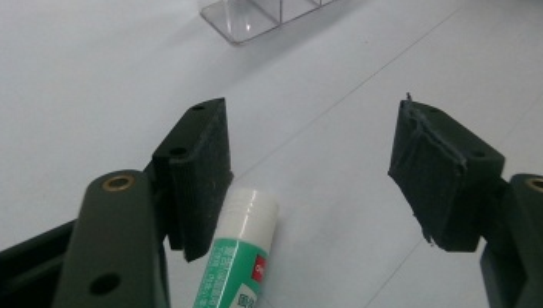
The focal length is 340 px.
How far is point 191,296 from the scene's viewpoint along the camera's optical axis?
154 millimetres

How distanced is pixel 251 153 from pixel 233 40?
10.1 centimetres

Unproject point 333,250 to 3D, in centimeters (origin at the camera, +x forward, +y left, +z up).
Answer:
(16.4, -3.1, -4.8)

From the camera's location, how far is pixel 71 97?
0.226 m

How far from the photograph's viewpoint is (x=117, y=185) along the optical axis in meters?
0.077

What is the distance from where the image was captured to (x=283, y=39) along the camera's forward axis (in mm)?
256

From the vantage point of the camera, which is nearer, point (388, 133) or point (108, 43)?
point (388, 133)

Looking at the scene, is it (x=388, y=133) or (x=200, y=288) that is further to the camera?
(x=388, y=133)

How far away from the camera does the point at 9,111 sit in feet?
0.721

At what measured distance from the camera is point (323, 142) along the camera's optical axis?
0.660ft

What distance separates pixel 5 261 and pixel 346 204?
0.476ft

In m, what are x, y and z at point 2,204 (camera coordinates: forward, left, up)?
(0.183, 0.142, -0.026)

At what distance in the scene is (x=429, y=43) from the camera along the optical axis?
25.2 centimetres

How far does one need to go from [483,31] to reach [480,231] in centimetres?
24.6

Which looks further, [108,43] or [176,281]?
[108,43]

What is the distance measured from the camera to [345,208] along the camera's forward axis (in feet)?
0.580

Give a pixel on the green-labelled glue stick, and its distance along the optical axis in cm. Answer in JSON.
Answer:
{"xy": [237, 273], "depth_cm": 13.6}

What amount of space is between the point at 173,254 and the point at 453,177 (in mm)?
134
